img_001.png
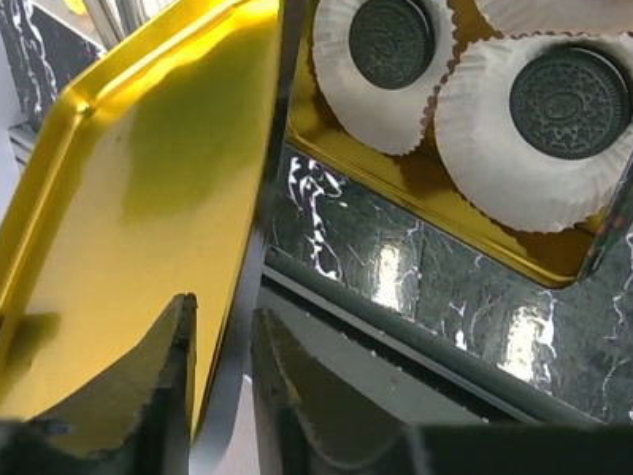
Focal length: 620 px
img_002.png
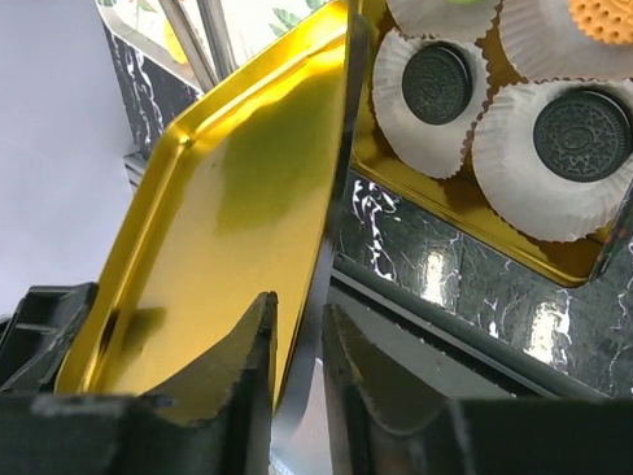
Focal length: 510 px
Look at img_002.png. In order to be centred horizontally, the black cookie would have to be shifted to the left.
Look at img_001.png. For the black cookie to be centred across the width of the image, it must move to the left.
